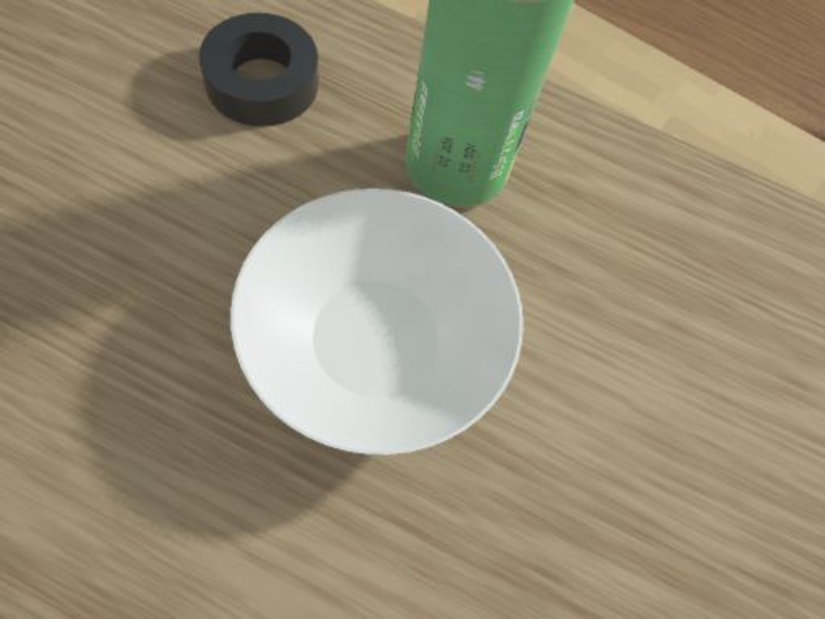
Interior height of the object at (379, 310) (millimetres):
28 mm
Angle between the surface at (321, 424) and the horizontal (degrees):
46°
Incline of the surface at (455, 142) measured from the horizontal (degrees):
90°
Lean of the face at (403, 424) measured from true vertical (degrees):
50°
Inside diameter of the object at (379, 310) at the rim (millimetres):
117 mm
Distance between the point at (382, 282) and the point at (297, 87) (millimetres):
110 mm
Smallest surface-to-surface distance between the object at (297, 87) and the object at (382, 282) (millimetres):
71 mm
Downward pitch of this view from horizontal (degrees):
64°
